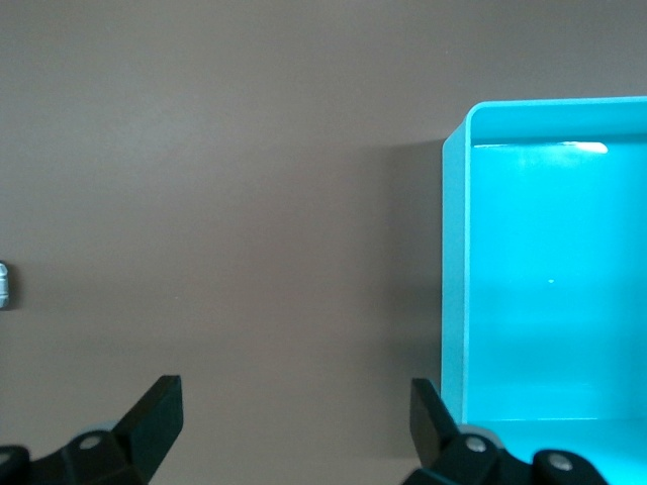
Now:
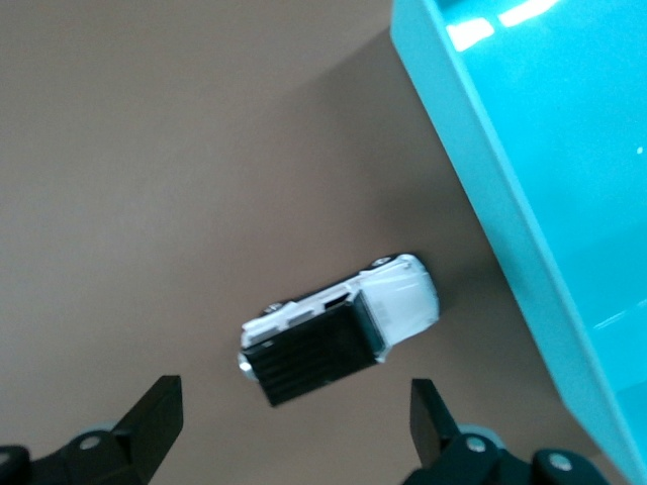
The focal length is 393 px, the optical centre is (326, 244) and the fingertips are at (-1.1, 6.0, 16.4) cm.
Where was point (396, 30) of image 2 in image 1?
[446, 146]
